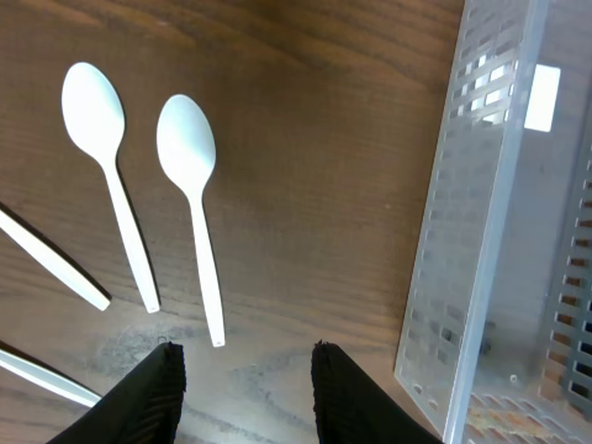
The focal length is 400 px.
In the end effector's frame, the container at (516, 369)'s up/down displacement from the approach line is 15 centimetres down.
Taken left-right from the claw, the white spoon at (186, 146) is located 4 centimetres to the left.
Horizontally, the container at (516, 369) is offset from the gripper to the right.
